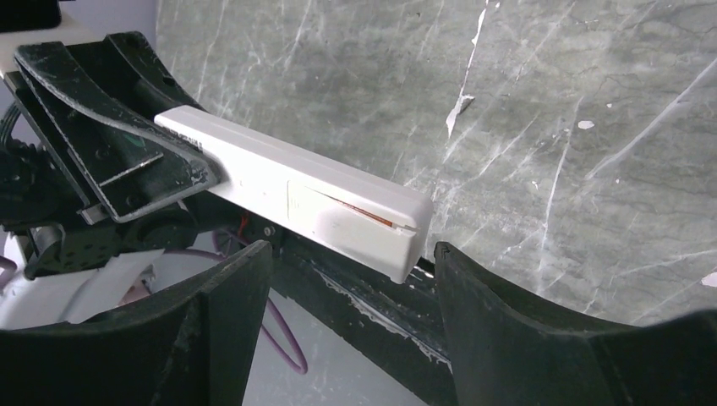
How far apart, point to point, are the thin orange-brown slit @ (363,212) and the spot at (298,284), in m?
My estimate is 0.288 m.
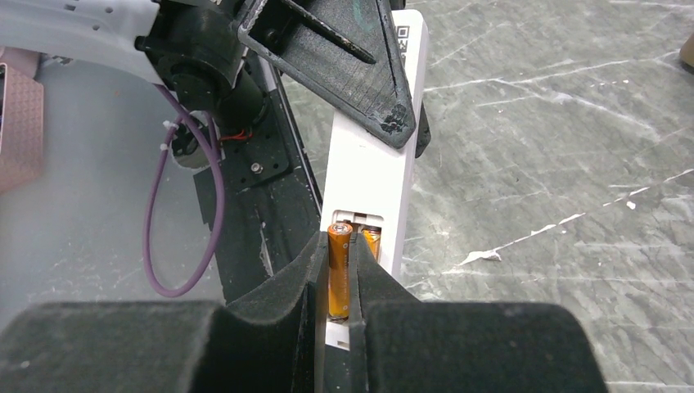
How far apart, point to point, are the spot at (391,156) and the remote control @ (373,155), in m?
My estimate is 0.008 m.
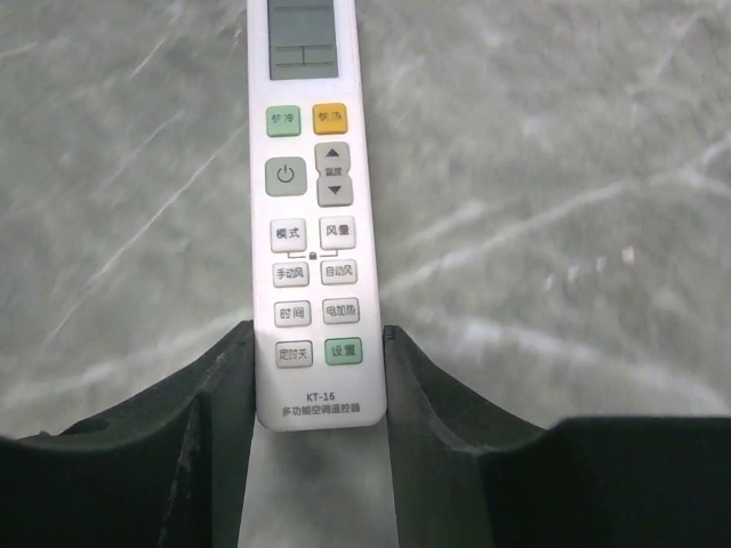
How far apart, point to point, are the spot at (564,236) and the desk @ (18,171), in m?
My estimate is 0.201 m.
